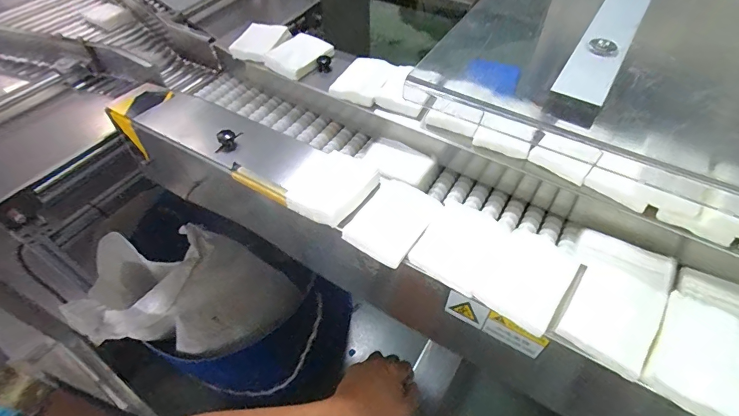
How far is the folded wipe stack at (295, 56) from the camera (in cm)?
68.1
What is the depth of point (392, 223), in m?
0.438
